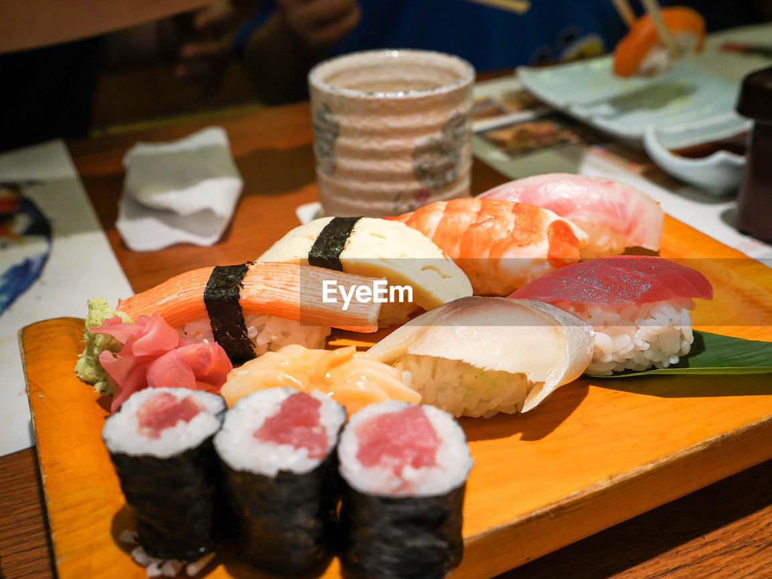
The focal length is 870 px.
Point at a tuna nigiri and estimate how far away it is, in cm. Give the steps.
Pixel: (628, 307)
Edges: (515, 292), (690, 321)
Size in the image = √((690 - 515)² + (321 - 292)²) = 177 px
Physical size ≈ 5.4 cm
Depth = focal length × physical size / size in the image = 870 × 5.4 / 177 = 26.5 cm
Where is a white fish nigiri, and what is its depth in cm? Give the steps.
Pixel: (487, 355)
Edges: (369, 355), (592, 347)
Size in the image = √((592 - 369)² + (355 - 347)²) = 223 px
Physical size ≈ 6.3 cm
Depth = focal length × physical size / size in the image = 870 × 6.3 / 223 = 24.6 cm
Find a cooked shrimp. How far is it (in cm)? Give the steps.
Pixel: (499, 239)
Edges: (389, 217), (579, 255)
Size in the image = √((579 - 389)² + (255 - 217)²) = 194 px
Physical size ≈ 6.6 cm
Depth = focal length × physical size / size in the image = 870 × 6.6 / 194 = 29.6 cm
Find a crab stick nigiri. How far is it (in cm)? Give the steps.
Pixel: (258, 306)
Edges: (116, 308), (379, 306)
Size in the image = √((379 - 116)² + (308 - 306)²) = 263 px
Physical size ≈ 8.0 cm
Depth = focal length × physical size / size in the image = 870 × 8.0 / 263 = 26.5 cm
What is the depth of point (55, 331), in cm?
27.8
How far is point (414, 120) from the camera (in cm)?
32.2
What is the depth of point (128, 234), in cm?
36.5
